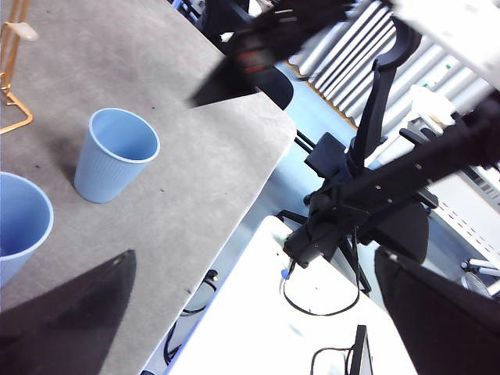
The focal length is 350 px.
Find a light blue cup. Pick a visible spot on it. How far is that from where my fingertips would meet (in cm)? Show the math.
Where the fingertips would meet: pixel (255, 259), depth ≈ 13.3 cm
Light blue cup: pixel (122, 144), depth ≈ 45.8 cm
Forward = object depth - fingertip depth = 45.8 - 13.3 = 32.5 cm
Right of the fingertips ≈ -17.2 cm
Down from the fingertips ≈ -8.3 cm
Distance = √(forward² + right² + down²) = √(32.5² + (-17.2)² + (-8.3)²) = 37.7 cm
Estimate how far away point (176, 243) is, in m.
0.506
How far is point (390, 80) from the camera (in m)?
1.557
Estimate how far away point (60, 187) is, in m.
0.452
